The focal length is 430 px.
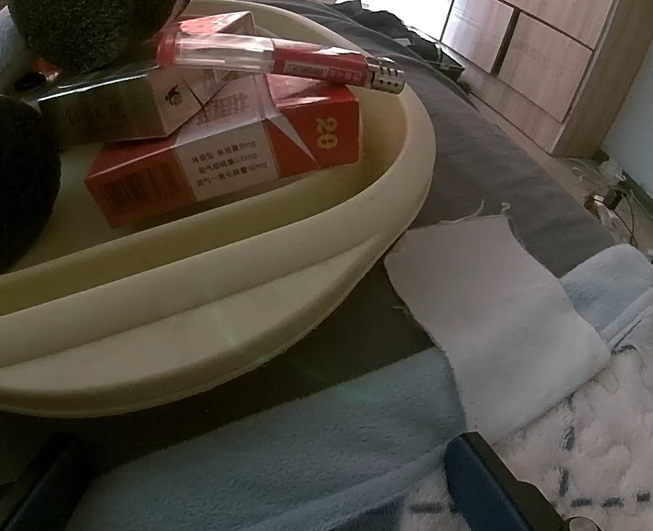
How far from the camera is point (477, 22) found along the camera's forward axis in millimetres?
1564

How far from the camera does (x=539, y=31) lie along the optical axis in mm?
1346

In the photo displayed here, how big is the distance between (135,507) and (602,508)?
13.3 cm

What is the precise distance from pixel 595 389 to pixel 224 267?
0.129 meters

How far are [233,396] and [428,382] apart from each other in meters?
0.056

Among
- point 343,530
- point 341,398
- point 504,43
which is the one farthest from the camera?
point 504,43

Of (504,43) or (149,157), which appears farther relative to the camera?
(504,43)

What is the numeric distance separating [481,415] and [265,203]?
0.277 ft

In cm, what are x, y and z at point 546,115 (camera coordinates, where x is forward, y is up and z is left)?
(145.5, 58.8, -85.8)

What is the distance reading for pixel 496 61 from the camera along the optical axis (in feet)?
5.125

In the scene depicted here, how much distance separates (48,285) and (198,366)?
4.4 centimetres

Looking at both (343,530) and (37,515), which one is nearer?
(37,515)

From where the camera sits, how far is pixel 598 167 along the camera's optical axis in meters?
1.570

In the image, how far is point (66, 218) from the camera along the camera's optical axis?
117mm

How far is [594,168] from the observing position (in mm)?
1553

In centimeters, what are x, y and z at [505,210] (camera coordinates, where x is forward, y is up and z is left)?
(18.8, 2.7, -8.3)

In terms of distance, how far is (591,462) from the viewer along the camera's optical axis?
0.107m

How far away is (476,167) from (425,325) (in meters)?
0.112

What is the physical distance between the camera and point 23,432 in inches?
3.56

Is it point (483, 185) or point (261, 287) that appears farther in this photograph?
point (483, 185)

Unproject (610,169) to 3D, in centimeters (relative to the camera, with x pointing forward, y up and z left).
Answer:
(152.3, 43.2, -120.7)

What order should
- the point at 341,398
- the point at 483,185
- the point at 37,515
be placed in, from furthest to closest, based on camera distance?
1. the point at 483,185
2. the point at 341,398
3. the point at 37,515

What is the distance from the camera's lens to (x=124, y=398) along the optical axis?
0.233 ft
